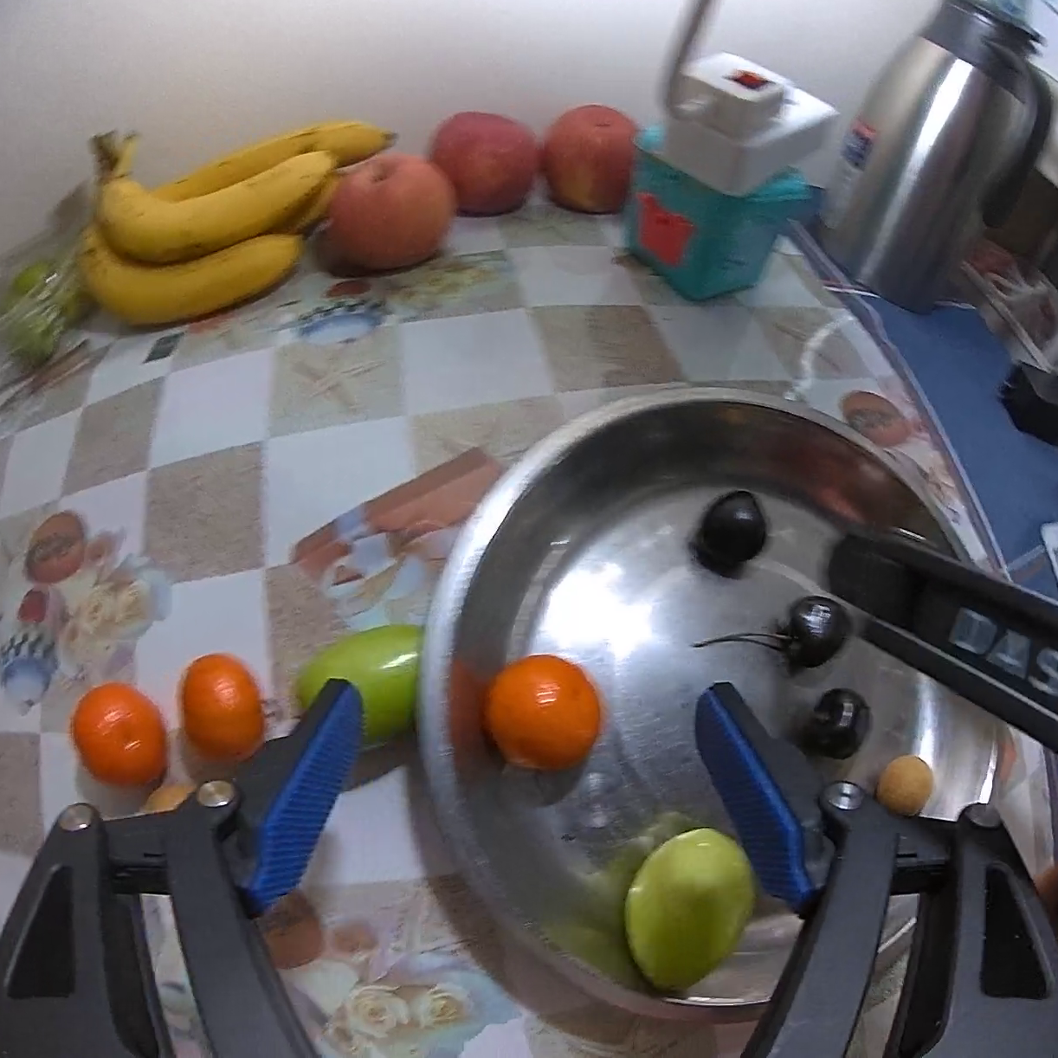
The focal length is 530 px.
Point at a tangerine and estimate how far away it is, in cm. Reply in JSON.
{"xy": [542, 723], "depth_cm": 14.9}
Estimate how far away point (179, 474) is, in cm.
20.9
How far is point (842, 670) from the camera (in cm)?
18.7
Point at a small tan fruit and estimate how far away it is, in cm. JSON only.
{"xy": [903, 783], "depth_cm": 15.0}
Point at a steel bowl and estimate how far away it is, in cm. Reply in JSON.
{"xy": [689, 444], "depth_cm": 20.6}
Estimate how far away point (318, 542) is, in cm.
20.0
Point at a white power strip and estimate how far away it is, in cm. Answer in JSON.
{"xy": [746, 140], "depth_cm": 16.5}
